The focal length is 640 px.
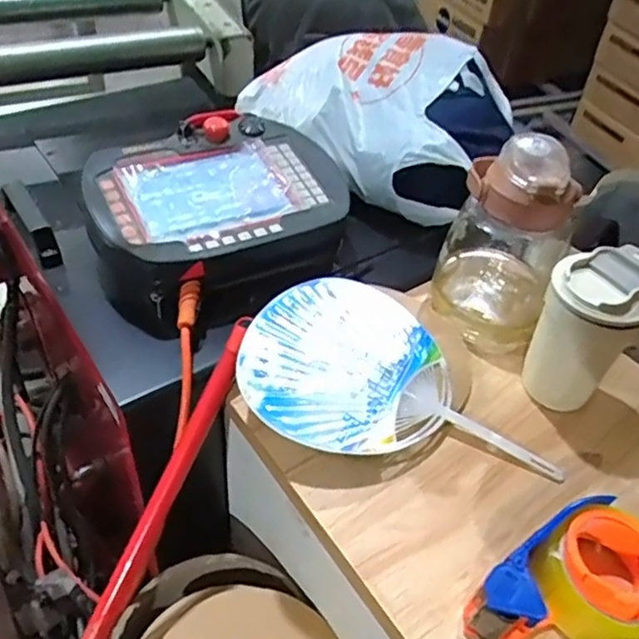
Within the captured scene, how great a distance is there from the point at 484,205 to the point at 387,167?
0.565 feet

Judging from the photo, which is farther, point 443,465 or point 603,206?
point 603,206

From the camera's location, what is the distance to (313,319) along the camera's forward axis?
2.105ft

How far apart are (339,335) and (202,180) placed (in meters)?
0.24

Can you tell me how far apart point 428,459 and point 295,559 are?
0.21 metres

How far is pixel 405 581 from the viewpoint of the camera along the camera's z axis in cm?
49.9

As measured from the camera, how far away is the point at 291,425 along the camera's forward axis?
54.8 centimetres

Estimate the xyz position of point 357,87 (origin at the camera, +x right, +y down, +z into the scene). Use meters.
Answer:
(0.049, -0.297, 0.817)

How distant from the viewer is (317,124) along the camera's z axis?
0.80 meters

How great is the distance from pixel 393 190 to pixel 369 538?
41.2cm

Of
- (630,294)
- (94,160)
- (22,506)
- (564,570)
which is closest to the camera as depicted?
(564,570)

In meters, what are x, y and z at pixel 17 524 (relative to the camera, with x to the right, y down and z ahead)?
(-0.415, 0.282, 0.874)

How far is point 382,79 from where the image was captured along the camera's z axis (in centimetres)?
81.5

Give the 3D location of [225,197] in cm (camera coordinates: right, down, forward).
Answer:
(-10.5, -13.5, 70.6)

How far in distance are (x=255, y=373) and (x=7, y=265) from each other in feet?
1.60

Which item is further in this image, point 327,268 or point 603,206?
point 603,206

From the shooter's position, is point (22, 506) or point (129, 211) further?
point (22, 506)

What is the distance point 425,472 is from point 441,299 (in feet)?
0.66

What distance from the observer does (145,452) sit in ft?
2.01

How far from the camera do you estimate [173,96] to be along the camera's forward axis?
3.453ft

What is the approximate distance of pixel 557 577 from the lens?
1.542ft

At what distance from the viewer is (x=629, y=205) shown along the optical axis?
0.87 metres

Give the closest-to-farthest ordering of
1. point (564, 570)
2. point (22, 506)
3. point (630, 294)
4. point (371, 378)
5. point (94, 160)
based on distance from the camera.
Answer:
point (564, 570), point (630, 294), point (371, 378), point (94, 160), point (22, 506)
